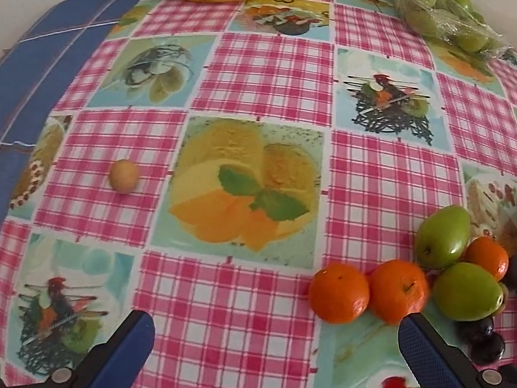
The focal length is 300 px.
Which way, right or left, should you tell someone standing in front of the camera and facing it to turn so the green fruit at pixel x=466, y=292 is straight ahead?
left
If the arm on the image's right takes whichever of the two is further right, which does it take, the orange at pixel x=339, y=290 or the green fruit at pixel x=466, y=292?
the green fruit
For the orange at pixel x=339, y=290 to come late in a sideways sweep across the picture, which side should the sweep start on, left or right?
left
